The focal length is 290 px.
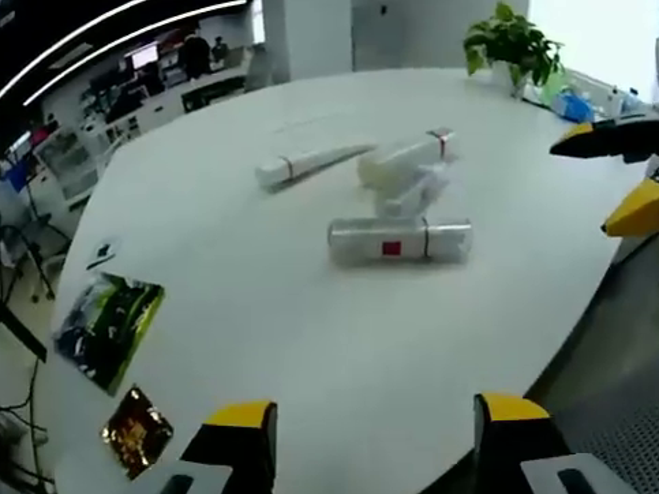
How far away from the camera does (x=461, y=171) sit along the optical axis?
35.3 centimetres

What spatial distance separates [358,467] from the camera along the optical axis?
0.419 ft

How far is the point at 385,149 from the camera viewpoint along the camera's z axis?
0.328m

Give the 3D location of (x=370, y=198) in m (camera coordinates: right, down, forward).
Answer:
(0.045, -0.054, 0.318)

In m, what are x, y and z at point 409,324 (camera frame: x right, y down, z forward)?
(0.057, 0.055, 0.195)

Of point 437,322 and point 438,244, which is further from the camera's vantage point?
point 438,244

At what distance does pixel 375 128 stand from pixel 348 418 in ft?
1.539

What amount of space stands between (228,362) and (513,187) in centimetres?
37.4

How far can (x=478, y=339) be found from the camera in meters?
0.177

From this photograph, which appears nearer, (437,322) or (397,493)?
(397,493)

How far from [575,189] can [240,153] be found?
21.55 inches

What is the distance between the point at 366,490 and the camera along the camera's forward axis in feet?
0.382

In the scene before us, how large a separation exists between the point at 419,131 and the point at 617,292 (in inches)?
16.05

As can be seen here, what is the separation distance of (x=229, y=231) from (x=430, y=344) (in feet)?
0.761

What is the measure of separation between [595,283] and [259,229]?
34.6 centimetres

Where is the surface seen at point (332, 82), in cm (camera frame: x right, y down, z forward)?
(-1.1, -59.2, 92.8)

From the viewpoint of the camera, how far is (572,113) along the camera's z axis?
0.569 m

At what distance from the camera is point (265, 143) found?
1.620 ft

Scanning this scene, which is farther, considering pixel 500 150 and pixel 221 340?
pixel 500 150

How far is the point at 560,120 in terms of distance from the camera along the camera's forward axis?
592mm

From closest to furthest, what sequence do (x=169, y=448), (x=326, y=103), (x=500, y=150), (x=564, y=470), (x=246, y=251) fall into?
(x=564, y=470)
(x=169, y=448)
(x=246, y=251)
(x=500, y=150)
(x=326, y=103)

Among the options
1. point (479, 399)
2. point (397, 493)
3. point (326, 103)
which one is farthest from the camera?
point (326, 103)

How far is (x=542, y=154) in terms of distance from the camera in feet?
1.302
